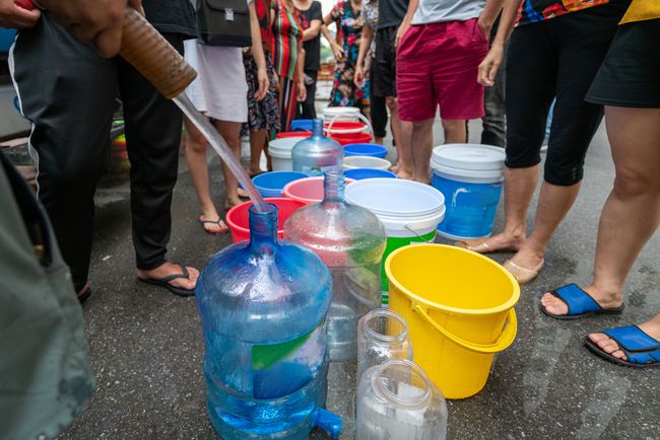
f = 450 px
The bucket handle wire at (475, 346) is how far from the camera? 35.6 inches.
Which is nearer to the camera, would you say: the spot at (134, 29) or the blue plastic bucket at (468, 188)? The spot at (134, 29).
What's the distance from my viewpoint to the spot at (647, 80)? 38.8 inches.
nearer the camera? the blue rubber sandal at (579, 303) or the spot at (246, 264) The spot at (246, 264).
